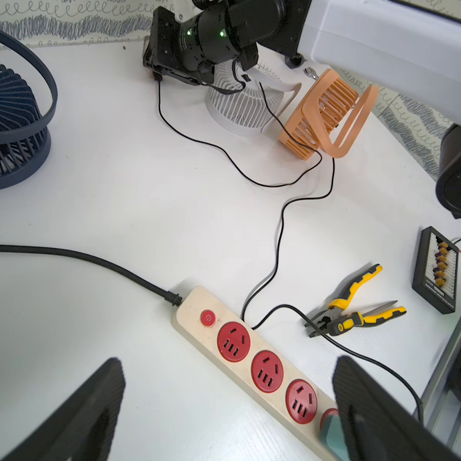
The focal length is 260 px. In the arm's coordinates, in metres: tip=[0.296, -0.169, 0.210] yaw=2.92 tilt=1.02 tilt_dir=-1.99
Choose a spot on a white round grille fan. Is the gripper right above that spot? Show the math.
White round grille fan: at (240, 112)
Where the gripper would land: (169, 379)
Offset right in the picture ≈ 0.074 m
Offset up in the picture ≈ 0.363 m
Picture right, in the arm's axes = (cos(yaw), sin(yaw)) = (cos(2.92), sin(2.92)) = (-0.976, 0.220)
Picture up, in the arm's axes = (-sin(yaw), cos(yaw)) = (-0.220, -0.976)
Move = offset right × picture right + offset up × picture up = 0.074 × (-0.976, 0.220) + 0.363 × (-0.220, -0.976) = (-0.152, -0.338) m
New position = tip + move = (0.296, -0.169) + (-0.152, -0.338) = (0.144, -0.507) m
Length of the move = √((-0.152)² + (-0.338)²) = 0.371 m
Lined up (within 0.02 m)? 0.371 ≥ 0.02, so no
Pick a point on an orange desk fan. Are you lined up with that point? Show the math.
Orange desk fan: at (330, 100)
Where the gripper would land: (169, 379)
Offset right in the picture ≈ 0.191 m
Offset up in the picture ≈ 0.342 m
Picture right, in the arm's axes = (cos(yaw), sin(yaw)) = (cos(2.92), sin(2.92)) = (-0.976, 0.220)
Picture up, in the arm's axes = (-sin(yaw), cos(yaw)) = (-0.220, -0.976)
Move = offset right × picture right + offset up × picture up = 0.191 × (-0.976, 0.220) + 0.342 × (-0.220, -0.976) = (-0.262, -0.292) m
New position = tip + move = (0.296, -0.169) + (-0.262, -0.292) = (0.034, -0.461) m
Length of the move = √((-0.262)² + (-0.292)²) = 0.392 m
Lined up (within 0.02 m)? 0.392 ≥ 0.02, so no
